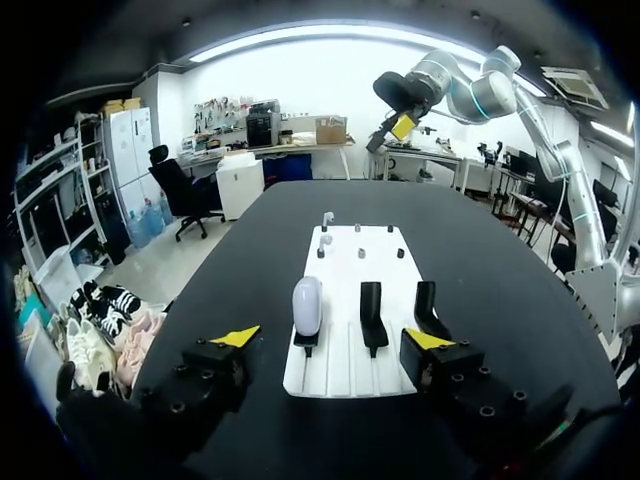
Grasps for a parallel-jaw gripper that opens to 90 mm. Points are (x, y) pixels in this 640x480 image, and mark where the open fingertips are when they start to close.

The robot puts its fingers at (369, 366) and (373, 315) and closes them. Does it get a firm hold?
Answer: No

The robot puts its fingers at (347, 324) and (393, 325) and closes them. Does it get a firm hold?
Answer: Yes

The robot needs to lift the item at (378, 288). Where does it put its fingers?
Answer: [[349, 326], [390, 324]]

